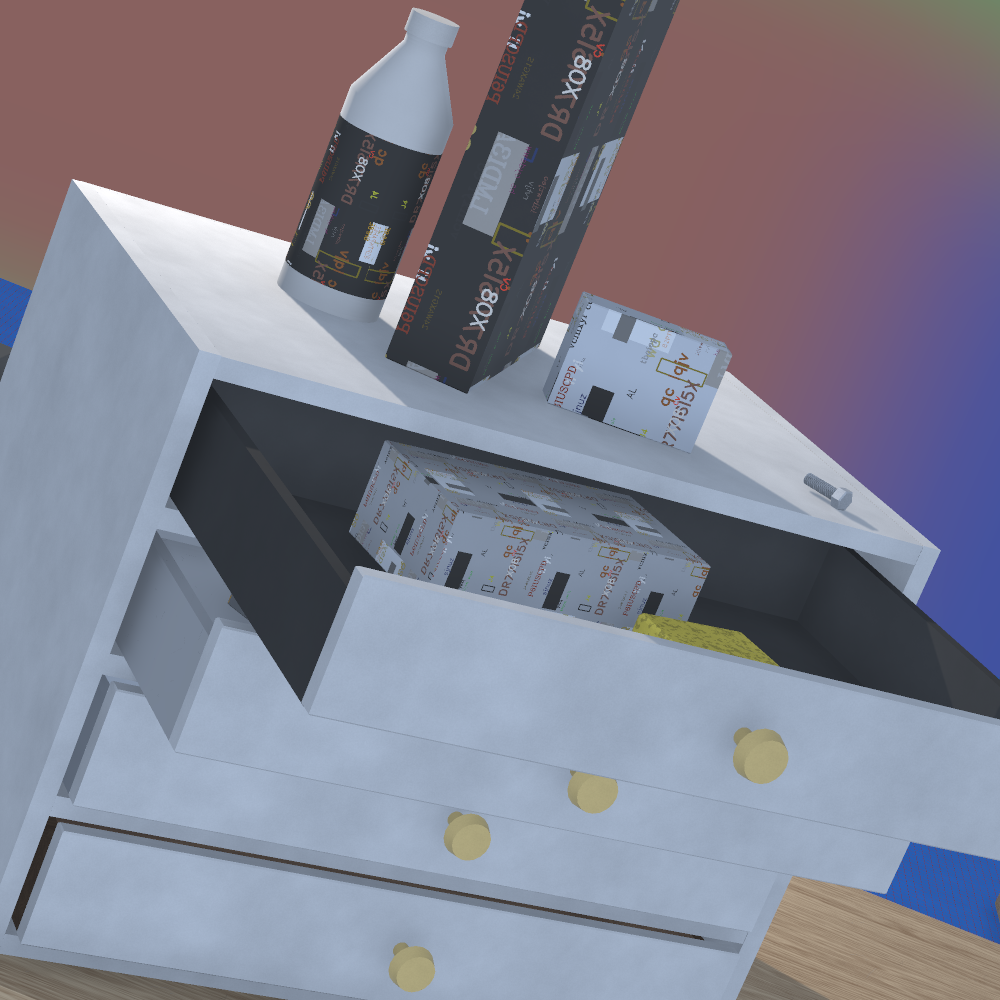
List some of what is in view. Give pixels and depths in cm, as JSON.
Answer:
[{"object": "bottle", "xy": [374, 177], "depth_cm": 166.8}, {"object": "box", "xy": [636, 372], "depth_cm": 168.8}]

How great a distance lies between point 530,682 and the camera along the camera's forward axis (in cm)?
135.5

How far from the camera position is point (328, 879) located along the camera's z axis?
1646 millimetres

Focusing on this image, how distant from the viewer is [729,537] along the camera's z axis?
5.723ft

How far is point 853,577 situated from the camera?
1.744 meters

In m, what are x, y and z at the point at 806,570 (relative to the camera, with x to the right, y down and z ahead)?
(0.192, 0.044, 1.774)

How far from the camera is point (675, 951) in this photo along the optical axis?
1756 millimetres

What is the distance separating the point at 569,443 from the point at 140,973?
39.4 centimetres

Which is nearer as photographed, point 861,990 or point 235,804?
point 235,804

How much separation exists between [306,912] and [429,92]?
0.485 m

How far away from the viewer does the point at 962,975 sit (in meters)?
2.140

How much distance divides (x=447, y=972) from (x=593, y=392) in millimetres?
359

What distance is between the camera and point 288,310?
5.443ft

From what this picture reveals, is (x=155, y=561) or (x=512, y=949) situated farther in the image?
(x=512, y=949)

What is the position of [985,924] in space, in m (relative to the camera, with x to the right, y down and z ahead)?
(0.823, 0.720, 4.805)

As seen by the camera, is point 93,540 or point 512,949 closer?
point 93,540

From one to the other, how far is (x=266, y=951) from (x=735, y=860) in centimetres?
27.9

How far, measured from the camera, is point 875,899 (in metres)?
2.221
